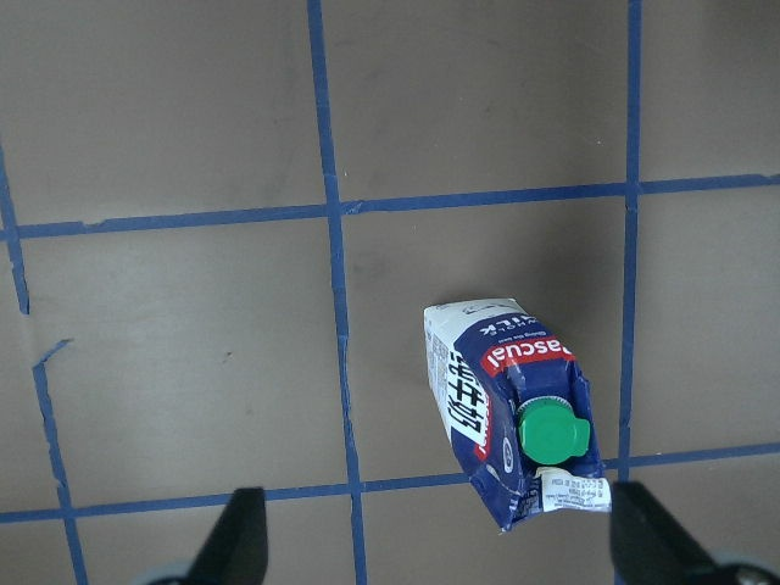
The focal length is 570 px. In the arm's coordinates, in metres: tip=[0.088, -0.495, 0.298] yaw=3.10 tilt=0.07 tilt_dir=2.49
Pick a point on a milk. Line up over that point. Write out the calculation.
Milk: pixel (512, 401)
Spot straight below the gripper: (387, 308)
Offset right in the picture ≈ 0.055 m
Offset up in the picture ≈ -0.017 m
Picture right, in the arm's axes = (cos(yaw), sin(yaw)) = (cos(3.10), sin(3.10)) = (-0.999, 0.042)
Picture up, in the arm's axes = (-sin(yaw), cos(yaw)) = (-0.042, -0.999)
Move = offset right · picture right + offset up · picture up = 0.055 · (-0.999, 0.042) + (-0.017) · (-0.042, -0.999) = (-0.054, 0.019) m
Target = tip + move = (0.088, -0.495) + (-0.054, 0.019) = (0.034, -0.476) m
Distance to move = √((-0.054)² + 0.019²) = 0.057 m
Already lined up (within 0.02 m)? 0.057 ≥ 0.02, so no
